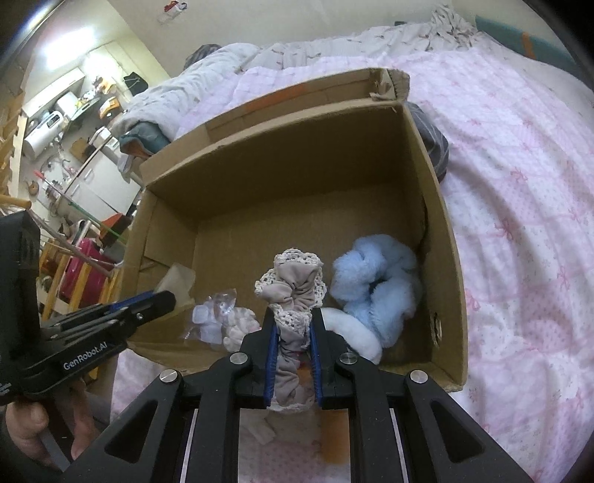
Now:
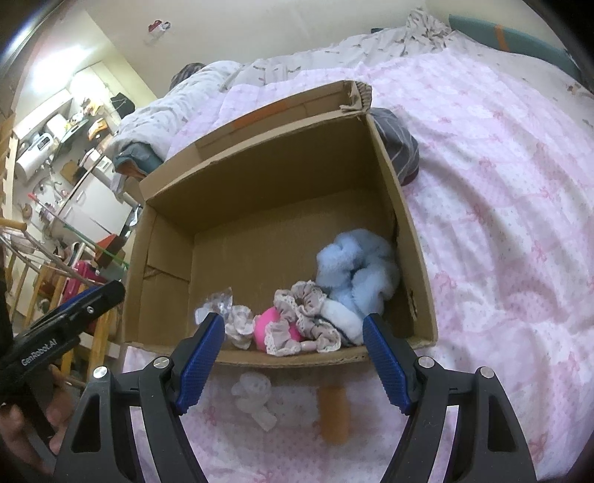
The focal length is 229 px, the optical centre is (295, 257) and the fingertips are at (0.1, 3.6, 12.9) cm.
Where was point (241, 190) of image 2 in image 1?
[252, 178]
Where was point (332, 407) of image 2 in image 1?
[333, 427]
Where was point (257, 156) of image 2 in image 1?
[272, 142]
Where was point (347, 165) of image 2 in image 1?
[374, 159]
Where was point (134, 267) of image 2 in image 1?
[130, 257]
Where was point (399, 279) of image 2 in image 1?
[421, 296]
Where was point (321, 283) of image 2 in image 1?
[336, 294]
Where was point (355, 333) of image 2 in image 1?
[371, 355]
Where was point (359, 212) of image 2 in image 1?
[382, 213]
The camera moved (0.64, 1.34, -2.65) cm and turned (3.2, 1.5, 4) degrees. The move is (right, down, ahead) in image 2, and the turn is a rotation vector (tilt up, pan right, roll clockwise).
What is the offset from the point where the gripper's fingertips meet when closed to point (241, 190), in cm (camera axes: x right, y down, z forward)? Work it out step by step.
Match in image 1: (252, 178)
Lens distortion: small
With the camera's turn undone = (252, 178) rotated by (-3.2, -1.5, -4) degrees = (242, 195)
Parallax in y = 195 − 190 = 5 px, too small to triangulate
Estimated depth ≈ 25.2 cm
Right of the camera ≈ -6.3 cm
Down from the camera ≈ -7.8 cm
From the fingertips = (right, down, depth) − fingertips = (-6.3, -7.8, 25.2) − (0.1, 3.6, 12.9) = (-6.4, -11.4, 12.3) cm
If I closed now, would that point be between the fingertips? no
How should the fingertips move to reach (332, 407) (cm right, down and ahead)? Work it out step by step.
Match in image 1: (333, 427)
Lens distortion: too large to triangulate
Estimated depth ≈ 15.3 cm
Right of the camera ≈ 3.0 cm
Down from the camera ≈ 12.0 cm
From the fingertips = (right, down, depth) − fingertips = (3.0, 12.0, 15.3) − (0.1, 3.6, 12.9) = (2.9, 8.4, 2.4) cm
If I closed now, would that point be between the fingertips? no
